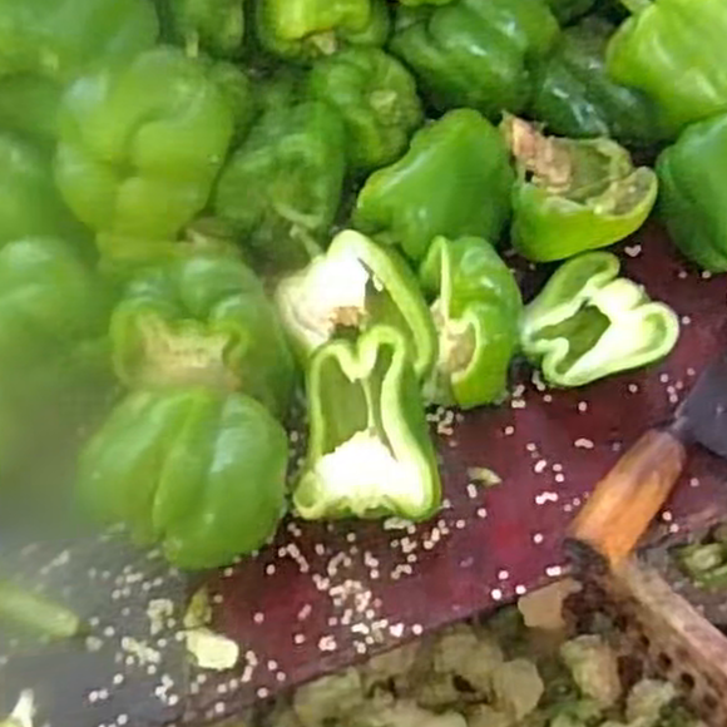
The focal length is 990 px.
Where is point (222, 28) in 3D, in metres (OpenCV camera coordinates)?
(-0.091, -0.219, 0.662)

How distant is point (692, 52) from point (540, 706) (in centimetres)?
40.0

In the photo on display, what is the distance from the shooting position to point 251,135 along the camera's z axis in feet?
2.008

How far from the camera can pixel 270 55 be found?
2.221ft

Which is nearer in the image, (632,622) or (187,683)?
(187,683)

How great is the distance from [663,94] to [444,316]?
19.2 cm

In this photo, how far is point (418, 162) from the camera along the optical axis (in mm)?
592

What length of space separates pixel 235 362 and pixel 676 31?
12.64 inches

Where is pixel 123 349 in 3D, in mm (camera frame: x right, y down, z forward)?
(-139, -8, 586)

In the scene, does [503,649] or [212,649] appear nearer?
[212,649]

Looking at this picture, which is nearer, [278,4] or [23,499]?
[23,499]

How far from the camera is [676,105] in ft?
1.952

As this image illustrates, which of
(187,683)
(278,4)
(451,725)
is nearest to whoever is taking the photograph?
(187,683)

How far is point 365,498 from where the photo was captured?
0.526 metres

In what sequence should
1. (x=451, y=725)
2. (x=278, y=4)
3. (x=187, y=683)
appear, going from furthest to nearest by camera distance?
(x=278, y=4), (x=451, y=725), (x=187, y=683)

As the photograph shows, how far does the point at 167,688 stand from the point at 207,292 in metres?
0.208

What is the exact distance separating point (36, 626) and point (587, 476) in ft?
1.020

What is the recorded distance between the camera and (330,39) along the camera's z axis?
0.684 m

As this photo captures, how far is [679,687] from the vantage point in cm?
57.2

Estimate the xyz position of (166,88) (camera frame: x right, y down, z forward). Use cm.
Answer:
(-11.1, -15.6, 57.5)

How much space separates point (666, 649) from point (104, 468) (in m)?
0.320

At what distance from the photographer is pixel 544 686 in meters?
0.587

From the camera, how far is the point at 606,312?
57.6cm
